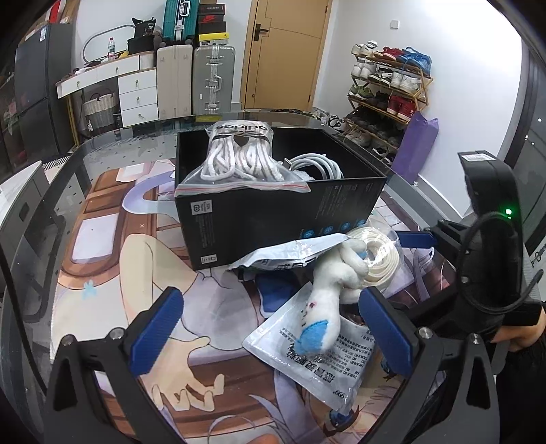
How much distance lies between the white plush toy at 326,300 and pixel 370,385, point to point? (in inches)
3.2 in
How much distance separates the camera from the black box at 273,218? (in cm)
14.7 cm
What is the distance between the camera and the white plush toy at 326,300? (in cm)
11.3 cm
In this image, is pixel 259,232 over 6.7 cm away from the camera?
Yes
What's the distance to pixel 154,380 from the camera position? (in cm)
9.2 cm
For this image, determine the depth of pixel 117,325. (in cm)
11.1 cm
